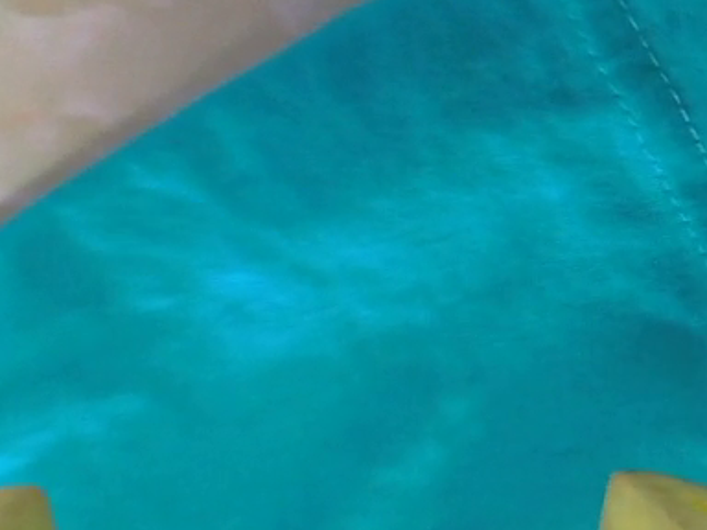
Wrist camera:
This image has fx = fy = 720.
<question>Is point (597, 28) in excess of 300 millimeters from the lens? Write 1 for yes and 0 for no.</question>
<answer>0</answer>
<question>I'd like the distance from the camera to point (56, 418). (in millimeters) Number only.</question>
<answer>149</answer>
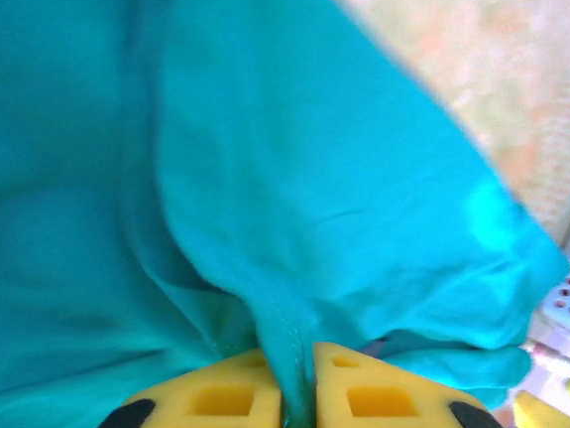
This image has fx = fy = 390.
<question>Is point (340, 295) in excess of 71 millimeters from the lens? Write 1 for yes and 0 for no.</question>
<answer>1</answer>
<question>I'd like the distance from the camera to point (483, 73). (in millimeters) Number only.</question>
<answer>208</answer>
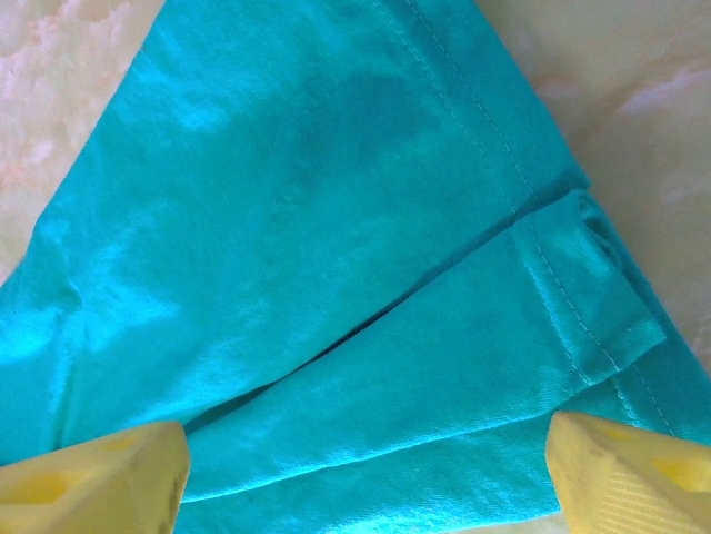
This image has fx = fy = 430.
<question>Is point (286, 205) in excess of 60 millimeters from the lens? Write 1 for yes and 0 for no.</question>
<answer>1</answer>
<question>I'd like the distance from the camera to point (259, 282). (in millimeters) Number only.</question>
<answer>144</answer>
